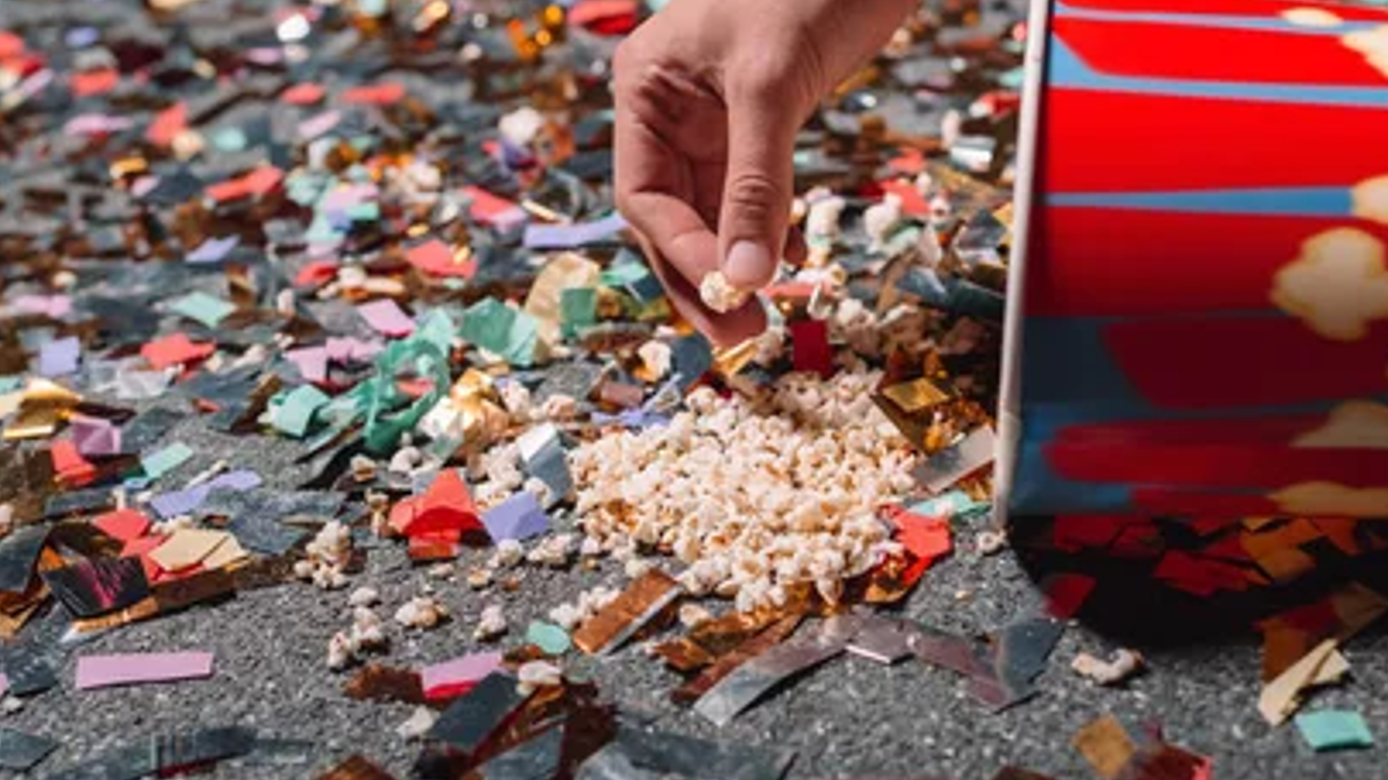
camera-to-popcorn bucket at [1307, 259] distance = 651 mm.
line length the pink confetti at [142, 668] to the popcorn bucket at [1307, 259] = 349 mm.
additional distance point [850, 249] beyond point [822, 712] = 223 mm.
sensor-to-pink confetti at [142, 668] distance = 730 mm.
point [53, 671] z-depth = 733 mm.
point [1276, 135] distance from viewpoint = 658 mm.
